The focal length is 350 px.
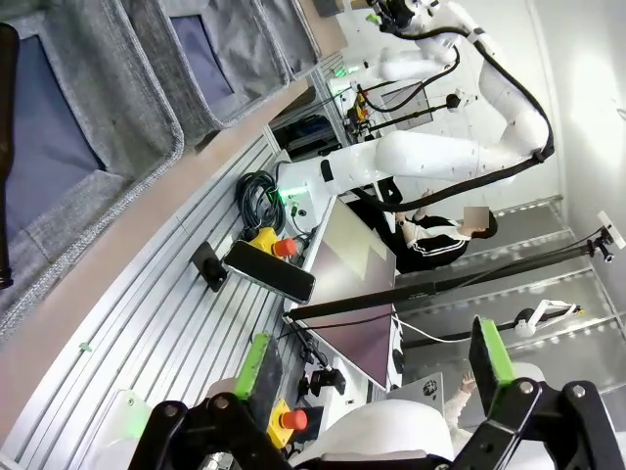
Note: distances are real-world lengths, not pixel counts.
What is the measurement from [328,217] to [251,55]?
25.03 inches

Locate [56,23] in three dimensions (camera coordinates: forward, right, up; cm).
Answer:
(22.7, -24.8, 21.0)

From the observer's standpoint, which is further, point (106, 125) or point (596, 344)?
point (596, 344)

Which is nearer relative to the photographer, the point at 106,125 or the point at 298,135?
the point at 106,125

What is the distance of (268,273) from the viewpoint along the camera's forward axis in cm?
60.2

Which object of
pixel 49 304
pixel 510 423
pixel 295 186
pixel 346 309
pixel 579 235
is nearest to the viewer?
pixel 510 423

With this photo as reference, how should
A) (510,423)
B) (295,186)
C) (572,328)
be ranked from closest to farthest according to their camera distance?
(510,423)
(295,186)
(572,328)

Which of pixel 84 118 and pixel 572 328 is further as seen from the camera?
pixel 572 328

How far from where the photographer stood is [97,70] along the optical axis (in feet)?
0.85

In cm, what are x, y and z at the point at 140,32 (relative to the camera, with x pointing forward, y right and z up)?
(30.0, -18.5, 22.2)

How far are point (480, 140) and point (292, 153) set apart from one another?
208.0 cm

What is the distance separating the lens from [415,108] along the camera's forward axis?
2607mm

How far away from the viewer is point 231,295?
0.69 meters

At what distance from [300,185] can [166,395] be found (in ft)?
1.96

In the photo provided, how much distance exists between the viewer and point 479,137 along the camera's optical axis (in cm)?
321.6

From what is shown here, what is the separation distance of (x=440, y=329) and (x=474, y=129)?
1978 mm

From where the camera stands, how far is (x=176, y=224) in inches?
23.09

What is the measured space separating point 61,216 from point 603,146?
10.487ft

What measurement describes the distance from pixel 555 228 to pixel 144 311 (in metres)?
3.91

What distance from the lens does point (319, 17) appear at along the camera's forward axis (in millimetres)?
1855

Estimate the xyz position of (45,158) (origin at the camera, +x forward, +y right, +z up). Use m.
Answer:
(0.237, -0.231, 0.071)

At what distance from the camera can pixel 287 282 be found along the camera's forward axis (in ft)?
1.98

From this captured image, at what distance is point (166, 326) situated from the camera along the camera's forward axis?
1.680ft
